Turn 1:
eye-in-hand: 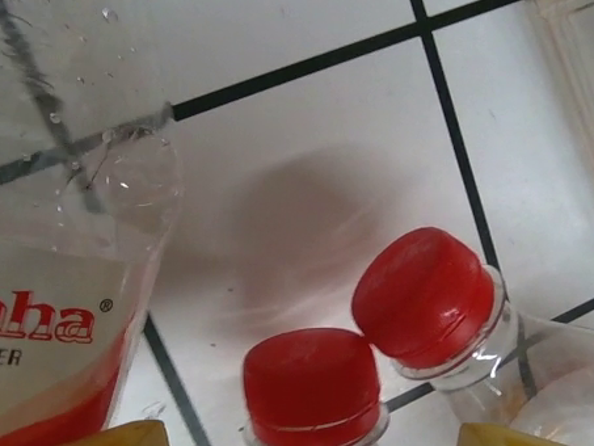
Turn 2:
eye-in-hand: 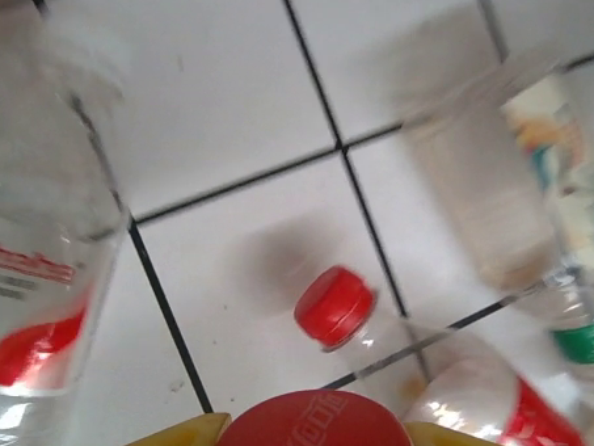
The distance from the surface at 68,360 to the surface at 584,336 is 0.204 metres.
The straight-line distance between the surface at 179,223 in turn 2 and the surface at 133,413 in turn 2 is 0.082 metres.
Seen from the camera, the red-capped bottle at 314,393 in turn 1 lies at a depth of 0.100 metres.
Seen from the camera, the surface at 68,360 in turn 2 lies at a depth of 0.158 metres.
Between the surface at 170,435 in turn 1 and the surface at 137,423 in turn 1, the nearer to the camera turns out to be the surface at 137,423 in turn 1.
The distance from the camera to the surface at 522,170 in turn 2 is 0.198 metres.
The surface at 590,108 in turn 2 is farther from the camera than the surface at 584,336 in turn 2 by 0.059 metres.
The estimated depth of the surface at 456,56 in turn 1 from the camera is 0.149 metres.
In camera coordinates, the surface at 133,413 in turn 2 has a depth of 0.211 metres.
